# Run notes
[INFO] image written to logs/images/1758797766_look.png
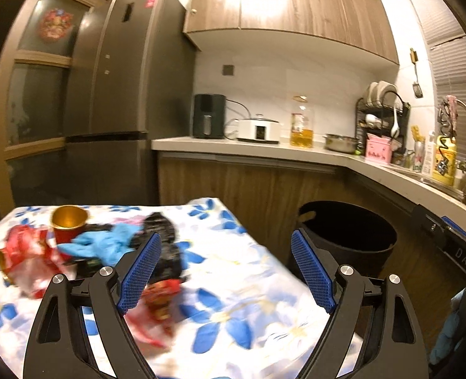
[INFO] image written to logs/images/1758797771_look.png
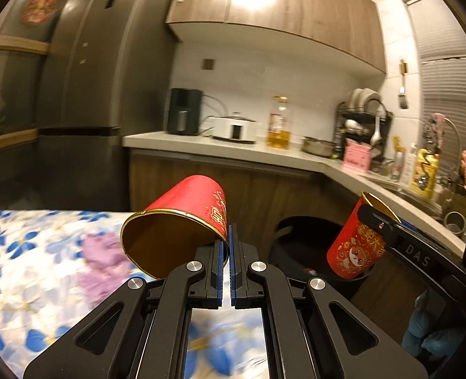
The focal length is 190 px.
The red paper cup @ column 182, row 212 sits 101 mm from the camera.
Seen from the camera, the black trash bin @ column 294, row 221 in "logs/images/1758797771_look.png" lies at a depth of 430 mm.
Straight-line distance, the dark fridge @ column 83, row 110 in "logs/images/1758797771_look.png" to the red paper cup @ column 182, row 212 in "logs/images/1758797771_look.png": 944 mm.
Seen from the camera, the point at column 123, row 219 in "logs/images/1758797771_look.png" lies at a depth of 435 mm.
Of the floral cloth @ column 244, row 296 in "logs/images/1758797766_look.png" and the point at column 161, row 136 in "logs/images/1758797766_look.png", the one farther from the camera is the point at column 161, row 136 in "logs/images/1758797766_look.png".
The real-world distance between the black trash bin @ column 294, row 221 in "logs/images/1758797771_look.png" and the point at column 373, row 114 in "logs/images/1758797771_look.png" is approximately 1043 mm.
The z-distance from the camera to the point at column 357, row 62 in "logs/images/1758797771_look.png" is 867 mm.
